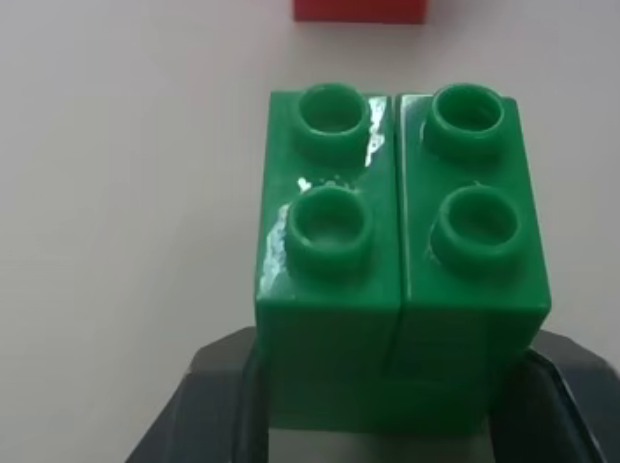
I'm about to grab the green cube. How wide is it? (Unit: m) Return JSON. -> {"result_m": 0.033}
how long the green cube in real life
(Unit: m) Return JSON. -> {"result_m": 0.046}
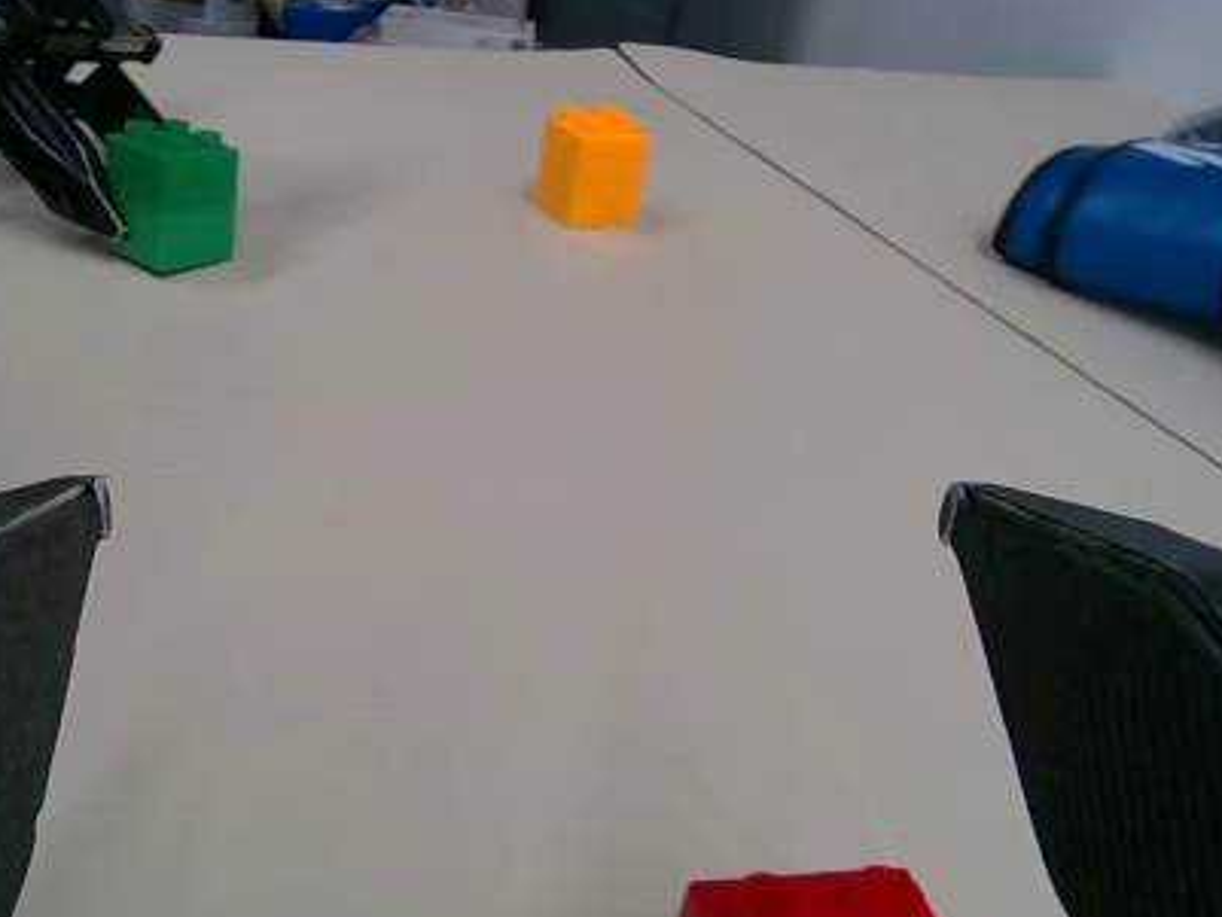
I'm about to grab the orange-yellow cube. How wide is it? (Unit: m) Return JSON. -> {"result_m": 0.040}
